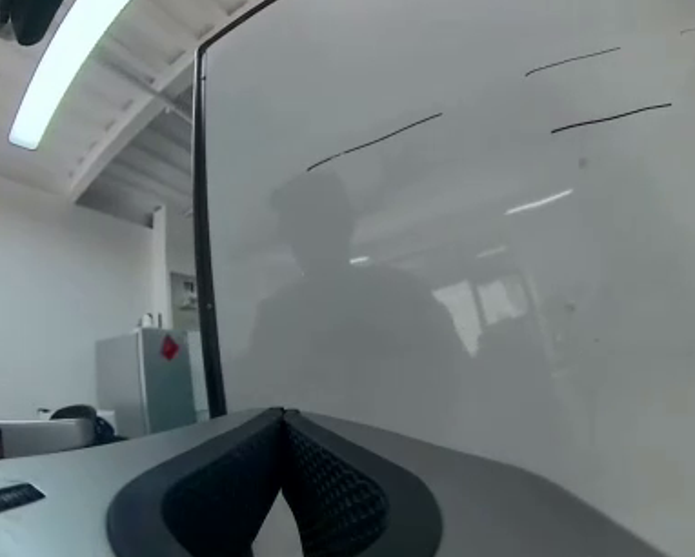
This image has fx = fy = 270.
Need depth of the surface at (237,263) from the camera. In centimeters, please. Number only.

27

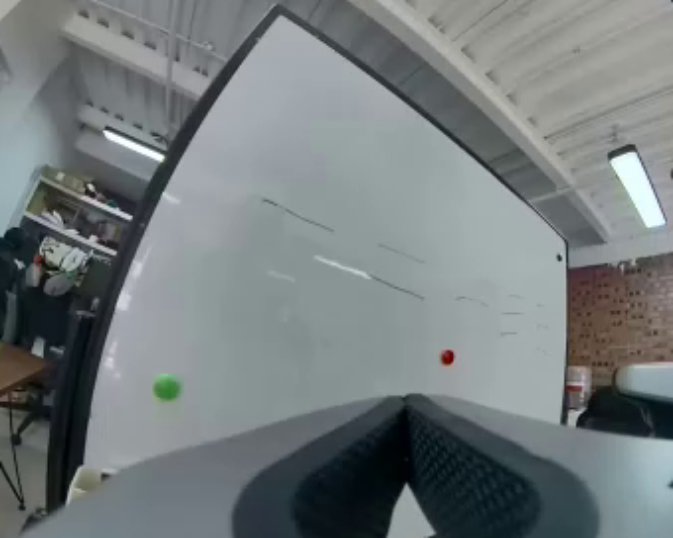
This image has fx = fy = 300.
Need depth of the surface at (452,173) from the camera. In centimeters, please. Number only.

73

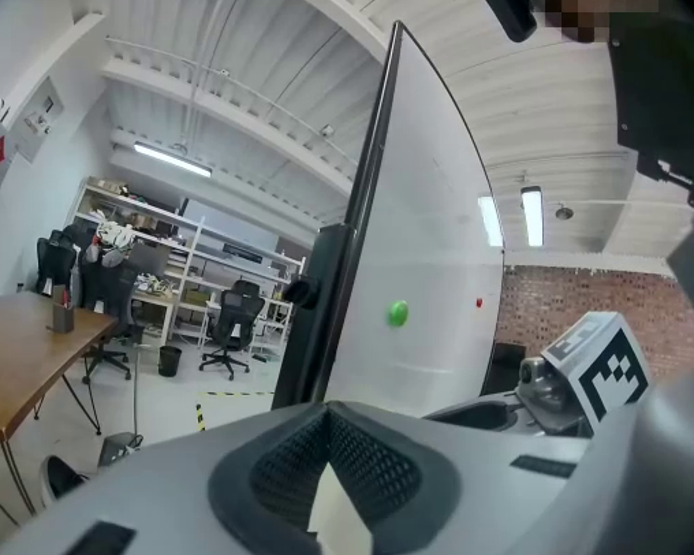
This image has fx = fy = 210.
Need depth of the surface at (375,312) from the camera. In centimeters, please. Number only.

24

